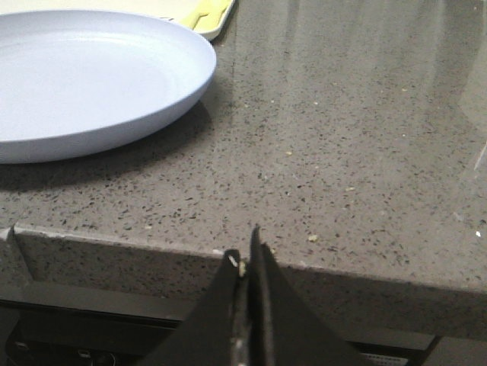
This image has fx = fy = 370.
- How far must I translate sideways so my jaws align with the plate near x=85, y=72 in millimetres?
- left: 131 mm
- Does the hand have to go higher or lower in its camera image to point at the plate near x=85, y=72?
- up
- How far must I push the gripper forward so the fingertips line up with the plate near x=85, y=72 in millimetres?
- ~215 mm
